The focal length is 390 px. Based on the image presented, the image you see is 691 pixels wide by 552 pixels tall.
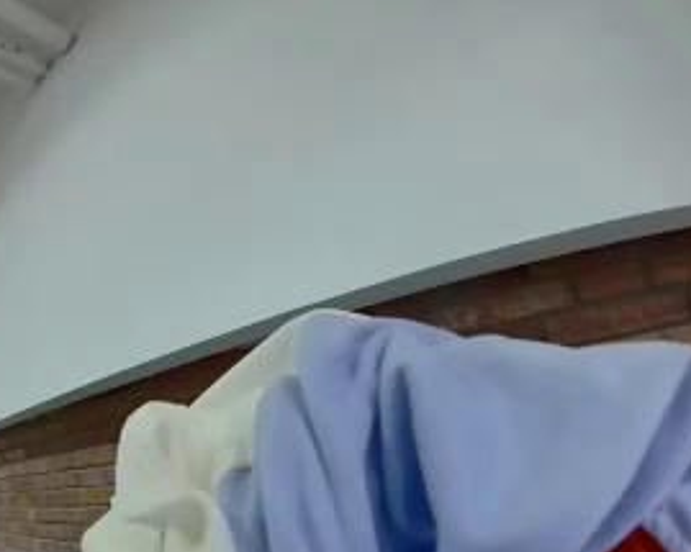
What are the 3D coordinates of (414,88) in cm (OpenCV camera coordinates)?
(11.3, -30.6, 64.5)

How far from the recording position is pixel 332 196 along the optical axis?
64.2 centimetres

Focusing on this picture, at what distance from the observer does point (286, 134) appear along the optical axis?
2.348 feet

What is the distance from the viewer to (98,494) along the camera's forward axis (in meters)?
0.848

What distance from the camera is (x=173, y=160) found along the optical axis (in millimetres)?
824

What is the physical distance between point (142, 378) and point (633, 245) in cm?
106.4

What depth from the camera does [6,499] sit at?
41.30 inches

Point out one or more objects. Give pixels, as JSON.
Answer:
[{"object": "lavender garment", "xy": [473, 473]}, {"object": "cream garment", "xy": [178, 499]}]

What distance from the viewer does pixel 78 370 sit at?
2.605ft

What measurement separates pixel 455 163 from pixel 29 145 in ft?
4.894

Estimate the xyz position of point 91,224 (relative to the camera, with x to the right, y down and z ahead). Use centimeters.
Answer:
(-63.4, -16.3, 90.1)

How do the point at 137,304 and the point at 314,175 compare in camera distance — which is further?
the point at 137,304

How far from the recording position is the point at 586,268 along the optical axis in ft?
1.973

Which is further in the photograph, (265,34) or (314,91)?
(265,34)

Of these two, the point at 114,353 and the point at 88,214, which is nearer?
the point at 114,353

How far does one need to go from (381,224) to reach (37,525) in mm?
1510

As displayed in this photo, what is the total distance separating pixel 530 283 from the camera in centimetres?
62.6

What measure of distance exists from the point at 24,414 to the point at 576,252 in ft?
4.784
